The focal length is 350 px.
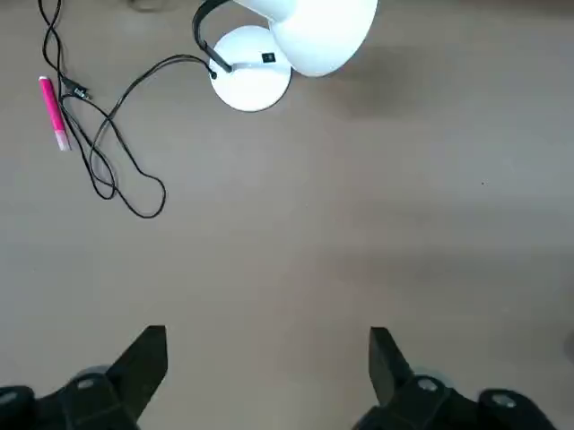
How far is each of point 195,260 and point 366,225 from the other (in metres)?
0.312

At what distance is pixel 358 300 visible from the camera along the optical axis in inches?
24.45

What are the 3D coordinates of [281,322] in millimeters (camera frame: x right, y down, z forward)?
(-14, 187, 636)

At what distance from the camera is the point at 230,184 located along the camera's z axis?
2.021 feet

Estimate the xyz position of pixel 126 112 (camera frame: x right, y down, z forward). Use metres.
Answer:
(-0.289, -0.192, 0.616)

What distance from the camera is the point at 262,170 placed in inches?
23.98

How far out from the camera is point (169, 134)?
24.19 inches

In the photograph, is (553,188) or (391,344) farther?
(553,188)

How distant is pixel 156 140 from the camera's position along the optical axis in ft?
2.025

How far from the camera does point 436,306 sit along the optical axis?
612 millimetres

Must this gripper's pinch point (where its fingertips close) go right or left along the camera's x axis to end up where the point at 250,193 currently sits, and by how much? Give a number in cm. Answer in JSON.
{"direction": "left", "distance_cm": 5.9}

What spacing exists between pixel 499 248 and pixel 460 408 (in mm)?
590

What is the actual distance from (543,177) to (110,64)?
76.8cm

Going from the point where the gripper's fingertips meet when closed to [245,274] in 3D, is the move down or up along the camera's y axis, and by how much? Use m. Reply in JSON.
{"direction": "down", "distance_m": 0.048}

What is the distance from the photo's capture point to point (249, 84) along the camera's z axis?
0.580 meters

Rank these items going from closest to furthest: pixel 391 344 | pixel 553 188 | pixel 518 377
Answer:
pixel 391 344 → pixel 553 188 → pixel 518 377

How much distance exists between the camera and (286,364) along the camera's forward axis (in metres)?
0.645

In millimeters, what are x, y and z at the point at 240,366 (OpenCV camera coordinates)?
(-90, 277, 652)

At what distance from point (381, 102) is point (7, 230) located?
729mm

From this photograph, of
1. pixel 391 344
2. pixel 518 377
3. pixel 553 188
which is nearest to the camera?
pixel 391 344

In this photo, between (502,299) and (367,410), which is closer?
(502,299)

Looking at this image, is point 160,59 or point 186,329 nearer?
point 160,59

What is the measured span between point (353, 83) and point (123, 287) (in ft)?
1.822

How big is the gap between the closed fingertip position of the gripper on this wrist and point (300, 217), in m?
0.461

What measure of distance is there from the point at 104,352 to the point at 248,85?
57.1 centimetres

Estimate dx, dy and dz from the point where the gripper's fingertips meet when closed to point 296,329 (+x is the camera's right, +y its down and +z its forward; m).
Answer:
(0.022, 0.149, 0.480)

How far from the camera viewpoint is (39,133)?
2.071 feet
